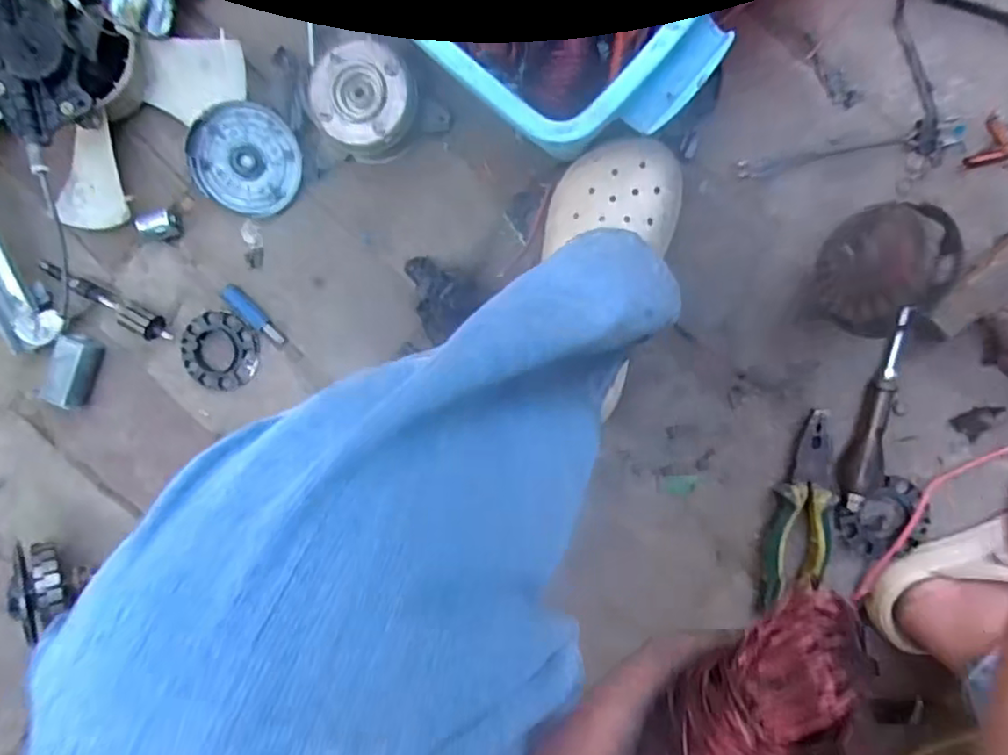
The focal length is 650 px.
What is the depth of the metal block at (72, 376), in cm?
61.9
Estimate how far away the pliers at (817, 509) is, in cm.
57.5
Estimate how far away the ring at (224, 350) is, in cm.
62.3
